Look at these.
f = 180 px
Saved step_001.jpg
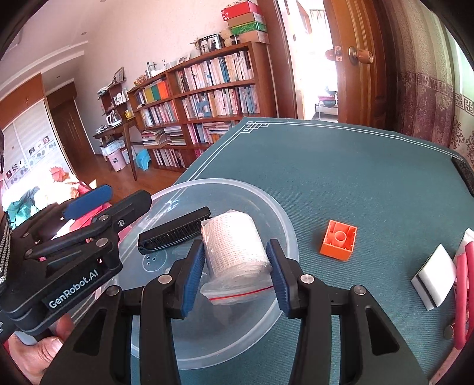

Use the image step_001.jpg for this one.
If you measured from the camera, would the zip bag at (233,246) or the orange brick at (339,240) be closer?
The zip bag.
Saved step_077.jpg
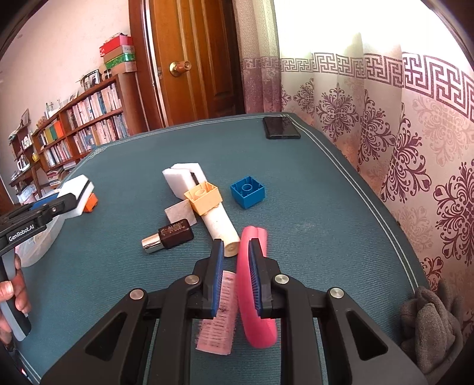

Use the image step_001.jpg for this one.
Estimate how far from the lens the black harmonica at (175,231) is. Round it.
Somewhere near 20 centimeters.
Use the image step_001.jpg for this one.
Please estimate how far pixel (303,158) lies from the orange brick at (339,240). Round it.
Just about 18 centimeters.
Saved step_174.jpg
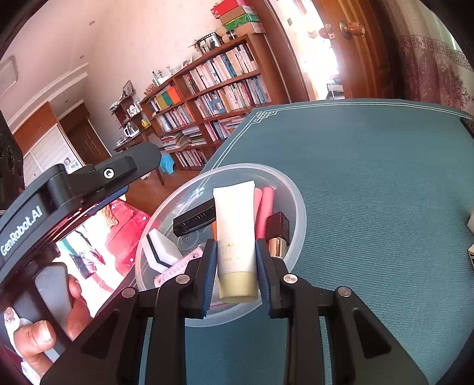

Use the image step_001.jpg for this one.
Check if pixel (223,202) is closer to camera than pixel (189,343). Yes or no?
No.
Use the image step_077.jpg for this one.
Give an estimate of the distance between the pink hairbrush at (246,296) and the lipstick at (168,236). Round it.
It comes to 11 centimeters.
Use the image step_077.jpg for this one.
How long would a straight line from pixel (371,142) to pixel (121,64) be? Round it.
Somewhere around 145 centimeters.
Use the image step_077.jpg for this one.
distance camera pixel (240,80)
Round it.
It's 90 centimeters away.
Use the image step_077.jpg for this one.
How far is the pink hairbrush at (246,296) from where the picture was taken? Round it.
I'd estimate 12 centimeters.
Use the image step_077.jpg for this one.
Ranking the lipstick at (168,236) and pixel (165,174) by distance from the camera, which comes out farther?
The more distant is pixel (165,174).
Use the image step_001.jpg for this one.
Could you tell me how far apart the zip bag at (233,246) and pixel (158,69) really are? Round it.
It comes to 206 centimeters.
